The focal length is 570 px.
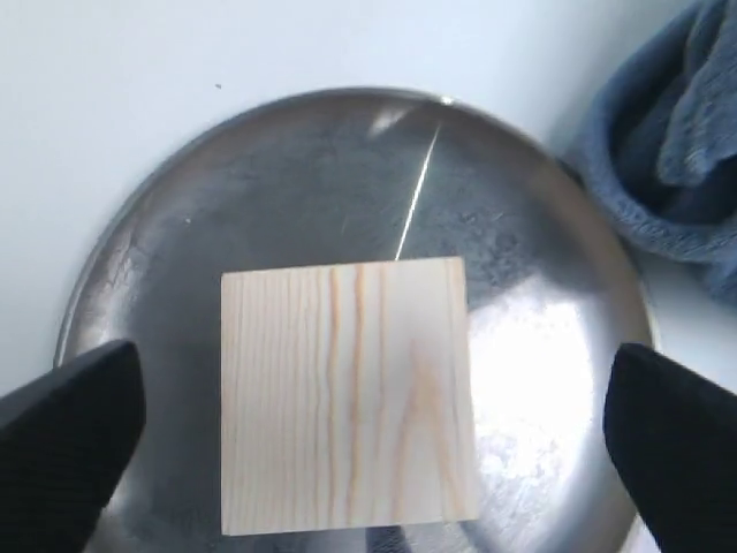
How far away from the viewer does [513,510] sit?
246 mm

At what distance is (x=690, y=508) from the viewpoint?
0.305 ft

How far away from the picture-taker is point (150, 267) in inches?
10.35

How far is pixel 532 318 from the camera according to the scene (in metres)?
0.258

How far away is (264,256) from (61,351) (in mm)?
97

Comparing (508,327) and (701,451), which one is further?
(508,327)

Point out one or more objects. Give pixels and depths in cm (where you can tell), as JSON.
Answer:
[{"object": "plate", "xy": [288, 174], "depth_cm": 27.1}, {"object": "cube", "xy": [346, 393]}]

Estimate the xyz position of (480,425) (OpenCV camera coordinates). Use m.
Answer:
(0.050, 0.076, 0.251)

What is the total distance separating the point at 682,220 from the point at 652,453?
145 mm

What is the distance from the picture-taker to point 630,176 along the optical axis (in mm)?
239

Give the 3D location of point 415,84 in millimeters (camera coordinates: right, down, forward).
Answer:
(23, -82, 279)

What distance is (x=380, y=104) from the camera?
0.898 ft

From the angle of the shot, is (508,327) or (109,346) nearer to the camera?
(109,346)

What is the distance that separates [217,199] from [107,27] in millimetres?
108

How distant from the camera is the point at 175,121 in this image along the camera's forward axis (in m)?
0.279

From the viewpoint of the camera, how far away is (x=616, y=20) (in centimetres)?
28.2

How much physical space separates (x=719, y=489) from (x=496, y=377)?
6.68 inches

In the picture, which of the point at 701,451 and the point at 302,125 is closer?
the point at 701,451
